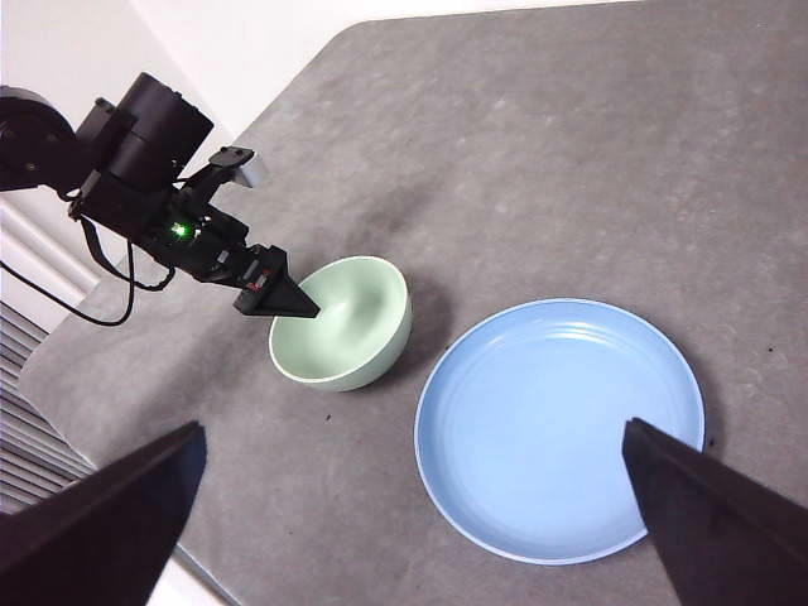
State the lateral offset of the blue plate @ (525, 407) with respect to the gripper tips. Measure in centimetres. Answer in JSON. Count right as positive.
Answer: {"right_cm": 8.4}
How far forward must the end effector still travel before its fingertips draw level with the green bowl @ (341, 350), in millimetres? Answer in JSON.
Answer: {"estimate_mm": 374}
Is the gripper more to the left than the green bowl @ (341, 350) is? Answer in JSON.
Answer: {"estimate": false}
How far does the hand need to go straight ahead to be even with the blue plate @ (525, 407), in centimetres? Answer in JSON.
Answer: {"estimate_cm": 26.7}
